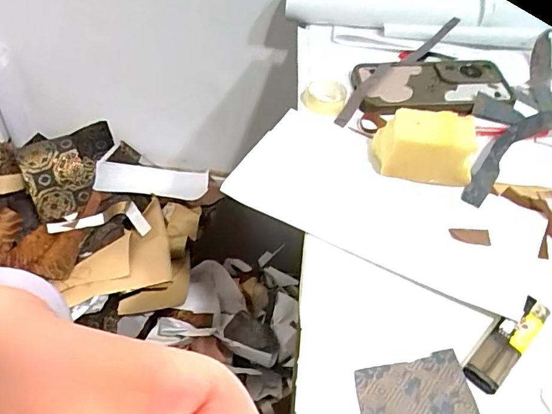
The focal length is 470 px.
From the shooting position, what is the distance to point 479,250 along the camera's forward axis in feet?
1.196

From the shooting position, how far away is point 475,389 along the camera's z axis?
0.962 feet

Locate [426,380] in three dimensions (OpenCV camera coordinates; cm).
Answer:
(9.6, 11.1, 29.6)

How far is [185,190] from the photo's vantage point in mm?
851

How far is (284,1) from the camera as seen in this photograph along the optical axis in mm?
568

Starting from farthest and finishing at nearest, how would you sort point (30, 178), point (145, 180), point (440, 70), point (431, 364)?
point (145, 180) > point (30, 178) > point (440, 70) > point (431, 364)

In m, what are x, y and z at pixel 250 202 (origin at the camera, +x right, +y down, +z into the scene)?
(-0.021, -0.004, 0.386)

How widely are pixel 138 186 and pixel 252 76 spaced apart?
1.008 feet

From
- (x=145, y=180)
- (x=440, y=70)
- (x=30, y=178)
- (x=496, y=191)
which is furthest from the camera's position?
(x=145, y=180)

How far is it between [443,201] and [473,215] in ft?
0.085

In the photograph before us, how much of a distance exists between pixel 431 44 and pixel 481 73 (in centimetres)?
7.4

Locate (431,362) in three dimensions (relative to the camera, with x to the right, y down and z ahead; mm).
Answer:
(102, 102, 305)

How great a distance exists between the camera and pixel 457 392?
29.2cm

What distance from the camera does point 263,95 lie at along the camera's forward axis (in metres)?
0.698

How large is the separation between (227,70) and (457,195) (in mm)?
437

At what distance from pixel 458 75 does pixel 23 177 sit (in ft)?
2.151

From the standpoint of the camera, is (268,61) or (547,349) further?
(268,61)

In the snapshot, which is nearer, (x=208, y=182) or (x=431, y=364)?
(x=431, y=364)

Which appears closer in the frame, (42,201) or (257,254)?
(42,201)

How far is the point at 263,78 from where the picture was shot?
680 mm

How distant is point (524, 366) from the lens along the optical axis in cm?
30.2

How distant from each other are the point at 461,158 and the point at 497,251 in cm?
7.8

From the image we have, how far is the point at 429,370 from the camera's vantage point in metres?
0.302
